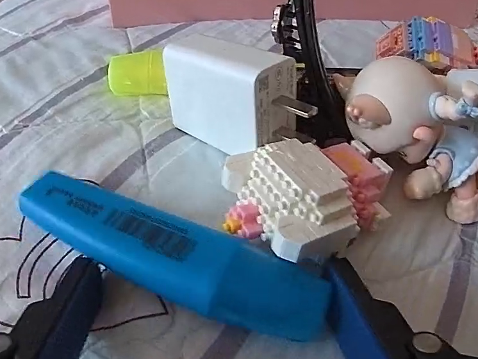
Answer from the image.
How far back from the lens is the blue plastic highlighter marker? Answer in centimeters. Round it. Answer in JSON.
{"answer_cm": 10}
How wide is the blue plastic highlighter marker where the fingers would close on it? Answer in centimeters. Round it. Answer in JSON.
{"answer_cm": 2}
